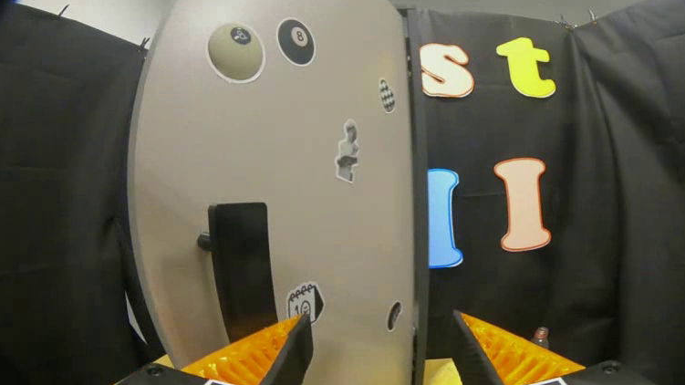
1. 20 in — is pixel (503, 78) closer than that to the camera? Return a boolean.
False
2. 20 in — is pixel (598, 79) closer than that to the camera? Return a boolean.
False
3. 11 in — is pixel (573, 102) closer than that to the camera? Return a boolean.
False
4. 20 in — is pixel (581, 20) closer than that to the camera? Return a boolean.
False
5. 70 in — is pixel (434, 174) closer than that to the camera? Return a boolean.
True
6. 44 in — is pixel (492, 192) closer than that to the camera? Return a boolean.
True
